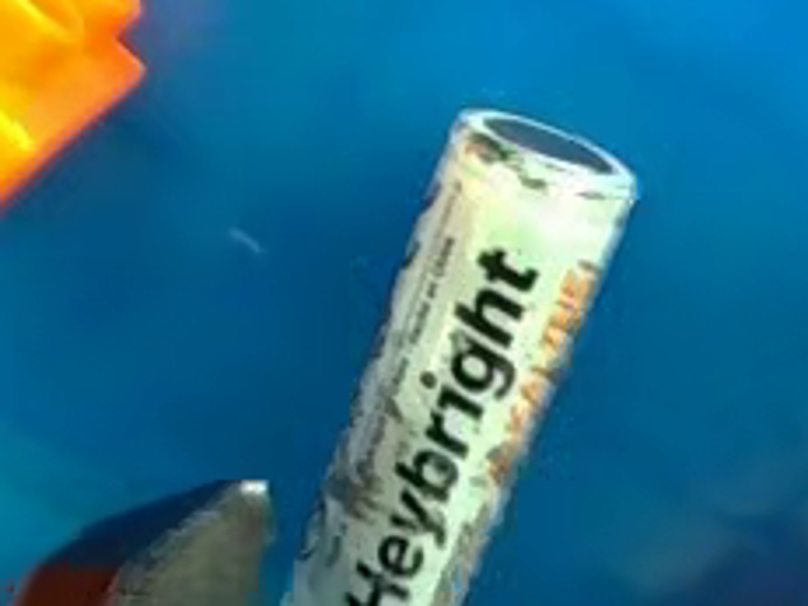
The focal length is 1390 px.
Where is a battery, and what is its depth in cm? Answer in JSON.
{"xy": [526, 204], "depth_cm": 9.6}
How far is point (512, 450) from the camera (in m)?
0.108
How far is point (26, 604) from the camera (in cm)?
7.6
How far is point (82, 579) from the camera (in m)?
0.078
